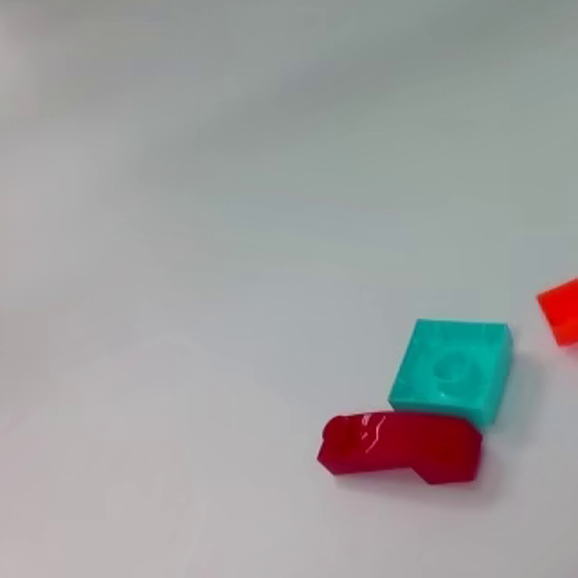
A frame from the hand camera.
Question: If the column index for the red block near (440, 447) were accidentally copied from the small orange-red block near (568, 307), would it be too large or too small, with columns numbered left to right?
Answer: too large

Question: If a camera held a short fixed distance away must tile images to capture a whole object, which of the teal block near (456, 362) or the small orange-red block near (568, 307) would need fewer tiles?
Answer: the small orange-red block

Question: Suppose a tracker confused the two and placed the red block near (440, 447) at the small orange-red block near (568, 307)'s location. In the image, is its error toward the right or left?
Answer: right

Question: Which one would leave less free room on a small plate if set down on it, the small orange-red block near (568, 307) or the teal block near (456, 362)?
Answer: the teal block

